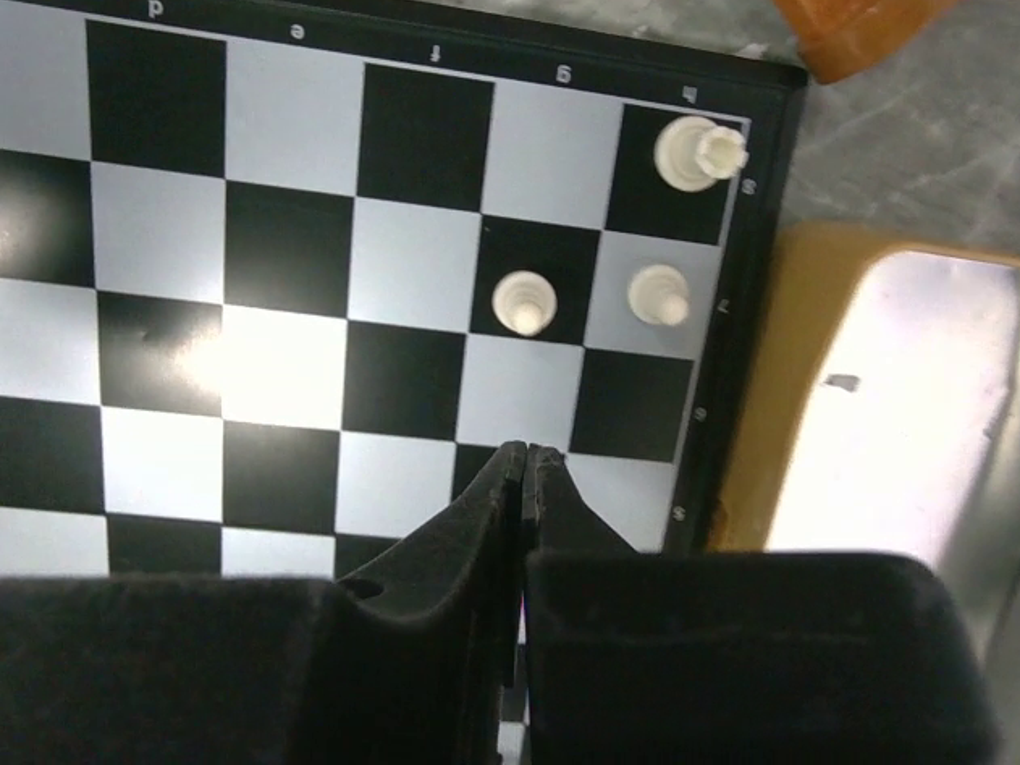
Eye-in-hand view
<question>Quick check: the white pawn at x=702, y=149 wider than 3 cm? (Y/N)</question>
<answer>N</answer>
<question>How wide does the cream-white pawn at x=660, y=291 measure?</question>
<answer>1.5 cm</answer>
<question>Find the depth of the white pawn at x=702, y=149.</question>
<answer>15.1 cm</answer>
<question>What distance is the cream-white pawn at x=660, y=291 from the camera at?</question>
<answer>18.0 cm</answer>
